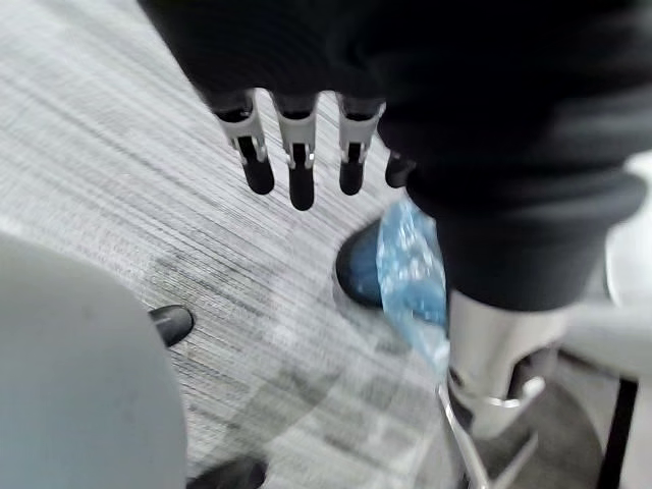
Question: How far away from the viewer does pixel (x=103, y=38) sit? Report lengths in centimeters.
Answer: 53.3 centimeters

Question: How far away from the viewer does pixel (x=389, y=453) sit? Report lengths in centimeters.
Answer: 62.5 centimeters

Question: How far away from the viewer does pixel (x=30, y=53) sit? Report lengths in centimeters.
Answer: 49.1 centimeters

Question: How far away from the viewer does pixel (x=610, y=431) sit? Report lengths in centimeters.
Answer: 85.5 centimeters

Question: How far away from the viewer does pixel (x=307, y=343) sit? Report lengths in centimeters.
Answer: 59.3 centimeters

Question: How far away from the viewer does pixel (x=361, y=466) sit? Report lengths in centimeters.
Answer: 60.0 centimeters

